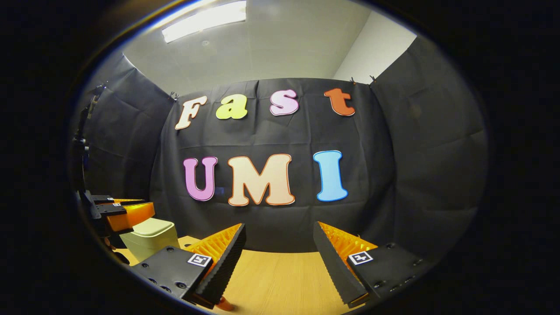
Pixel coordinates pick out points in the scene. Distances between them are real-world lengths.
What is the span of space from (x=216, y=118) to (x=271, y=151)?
468 millimetres

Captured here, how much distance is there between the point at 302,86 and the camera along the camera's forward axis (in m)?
0.815

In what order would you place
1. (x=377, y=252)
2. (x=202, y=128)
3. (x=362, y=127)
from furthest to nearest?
(x=202, y=128)
(x=362, y=127)
(x=377, y=252)

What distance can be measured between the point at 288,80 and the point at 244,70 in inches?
58.14

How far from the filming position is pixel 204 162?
0.746 m

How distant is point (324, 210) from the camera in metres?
0.630

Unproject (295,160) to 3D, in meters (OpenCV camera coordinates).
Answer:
(0.090, -0.059, 0.691)

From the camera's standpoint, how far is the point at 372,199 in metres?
0.613

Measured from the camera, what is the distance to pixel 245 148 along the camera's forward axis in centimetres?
73.7

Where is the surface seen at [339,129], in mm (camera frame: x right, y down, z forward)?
(343, -259, 708)

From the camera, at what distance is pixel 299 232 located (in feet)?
2.083

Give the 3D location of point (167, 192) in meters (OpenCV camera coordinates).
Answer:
(-0.727, 0.157, 0.738)

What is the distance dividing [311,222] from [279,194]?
8.52 inches

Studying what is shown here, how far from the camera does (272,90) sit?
837 millimetres

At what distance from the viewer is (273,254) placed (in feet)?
2.128

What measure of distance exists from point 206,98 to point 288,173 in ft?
2.924

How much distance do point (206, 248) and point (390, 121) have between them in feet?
3.284

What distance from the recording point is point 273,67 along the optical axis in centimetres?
167.6

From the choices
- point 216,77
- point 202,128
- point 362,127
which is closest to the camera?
point 362,127

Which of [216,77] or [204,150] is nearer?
[204,150]

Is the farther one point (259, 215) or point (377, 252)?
point (259, 215)

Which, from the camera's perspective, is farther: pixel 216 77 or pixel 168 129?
pixel 216 77

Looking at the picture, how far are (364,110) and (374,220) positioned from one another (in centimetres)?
74.9
